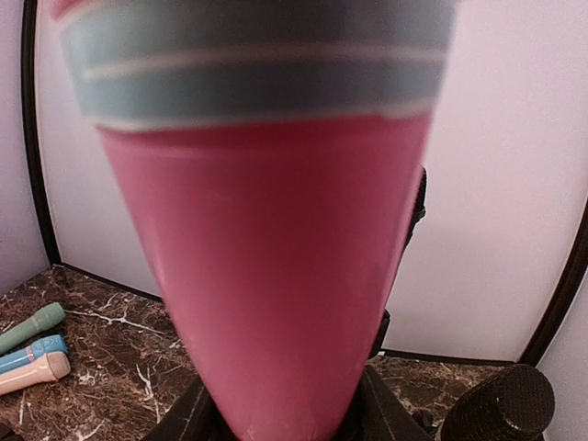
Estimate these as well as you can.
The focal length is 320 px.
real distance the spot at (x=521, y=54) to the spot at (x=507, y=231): 27.0 centimeters
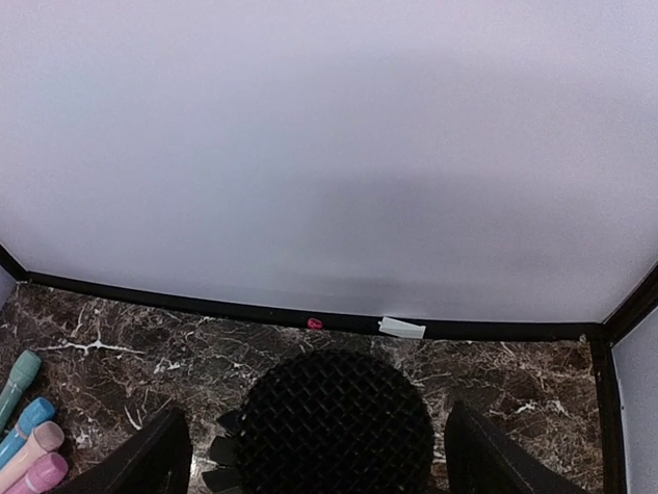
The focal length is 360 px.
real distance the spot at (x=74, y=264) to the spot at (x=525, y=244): 70.2 centimeters
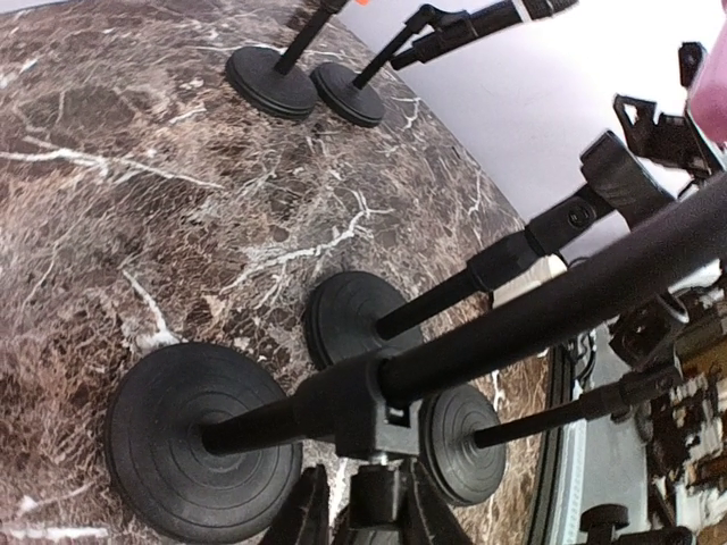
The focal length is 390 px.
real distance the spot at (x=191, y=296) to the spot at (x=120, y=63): 22.7 centimeters
